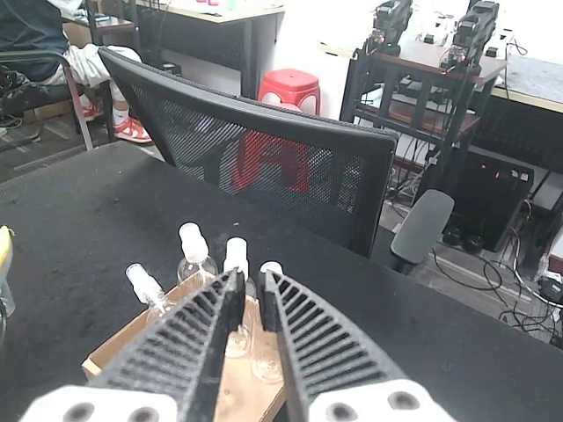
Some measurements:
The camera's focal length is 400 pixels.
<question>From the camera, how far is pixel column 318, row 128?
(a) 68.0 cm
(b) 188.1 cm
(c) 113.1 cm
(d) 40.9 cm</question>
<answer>d</answer>
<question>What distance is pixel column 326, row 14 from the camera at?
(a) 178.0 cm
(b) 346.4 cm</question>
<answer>a</answer>
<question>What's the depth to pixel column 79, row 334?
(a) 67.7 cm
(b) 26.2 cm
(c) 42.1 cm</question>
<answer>c</answer>
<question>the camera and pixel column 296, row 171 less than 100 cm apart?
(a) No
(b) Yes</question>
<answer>b</answer>
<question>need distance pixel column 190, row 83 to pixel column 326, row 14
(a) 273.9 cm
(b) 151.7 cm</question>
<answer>b</answer>
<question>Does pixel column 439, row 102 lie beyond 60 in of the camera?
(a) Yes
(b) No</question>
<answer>b</answer>
